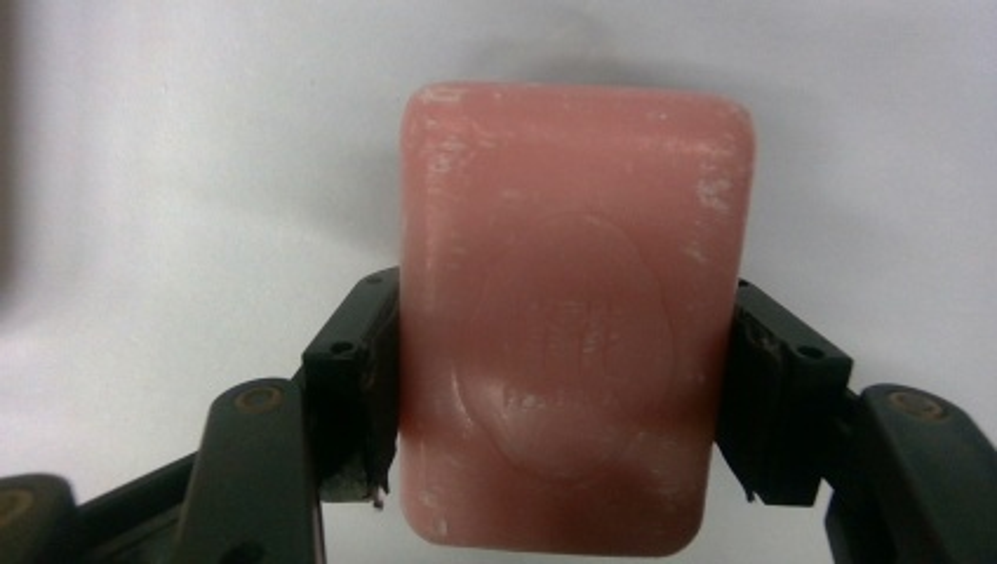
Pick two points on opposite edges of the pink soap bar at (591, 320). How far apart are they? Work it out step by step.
True span ≈ 4.9 cm
Opposite edges: (401, 313), (727, 326)
Span in pixels = √((727 − 401)² + (326 − 313)²) = 326 px
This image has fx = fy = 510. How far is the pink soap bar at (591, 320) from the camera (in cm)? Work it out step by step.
Distance = focal length × true span ÷ span in pixels = 510 × 4.9 ÷ 326 = 7.7 cm
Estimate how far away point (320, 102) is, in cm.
11.4
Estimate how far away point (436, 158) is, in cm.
7.0
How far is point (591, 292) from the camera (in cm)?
7.2
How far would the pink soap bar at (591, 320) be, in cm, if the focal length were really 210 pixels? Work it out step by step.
Distance = focal length × true span ÷ span in pixels = 210 × 4.9 ÷ 326 = 3.2 cm
